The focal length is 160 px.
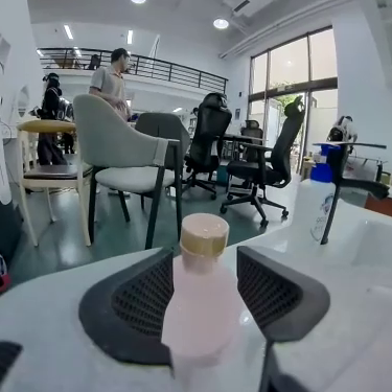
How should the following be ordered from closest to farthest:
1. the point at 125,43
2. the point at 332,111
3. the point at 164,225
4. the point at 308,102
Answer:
the point at 164,225, the point at 332,111, the point at 308,102, the point at 125,43

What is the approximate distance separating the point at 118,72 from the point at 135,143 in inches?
51.68

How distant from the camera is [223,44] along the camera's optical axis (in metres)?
5.005

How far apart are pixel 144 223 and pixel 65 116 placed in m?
2.422

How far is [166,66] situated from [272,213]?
640.5cm

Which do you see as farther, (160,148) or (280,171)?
(280,171)

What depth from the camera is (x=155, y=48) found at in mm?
4377

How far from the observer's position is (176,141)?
0.702 metres

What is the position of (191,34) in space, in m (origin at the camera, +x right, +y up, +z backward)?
(-0.289, 6.400, -4.343)

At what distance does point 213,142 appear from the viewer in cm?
160.8

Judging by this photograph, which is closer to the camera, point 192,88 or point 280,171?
point 280,171

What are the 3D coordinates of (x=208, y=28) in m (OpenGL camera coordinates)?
(0.401, 6.845, -4.338)

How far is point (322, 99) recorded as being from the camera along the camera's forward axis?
120.57 inches

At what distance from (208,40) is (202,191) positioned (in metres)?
6.989

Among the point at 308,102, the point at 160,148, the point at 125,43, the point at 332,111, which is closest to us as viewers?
the point at 160,148

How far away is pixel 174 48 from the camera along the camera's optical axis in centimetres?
457.6

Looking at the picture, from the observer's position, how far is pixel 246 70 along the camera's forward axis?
500.8 centimetres

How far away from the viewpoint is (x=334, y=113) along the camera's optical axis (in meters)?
2.857

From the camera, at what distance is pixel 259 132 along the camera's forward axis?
8.404 feet

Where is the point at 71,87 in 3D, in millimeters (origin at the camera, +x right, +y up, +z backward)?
(-4153, 3341, -3662)

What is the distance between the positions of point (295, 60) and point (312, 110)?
1849 millimetres

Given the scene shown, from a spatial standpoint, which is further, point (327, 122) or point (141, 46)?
point (141, 46)

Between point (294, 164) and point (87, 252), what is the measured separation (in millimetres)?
5218
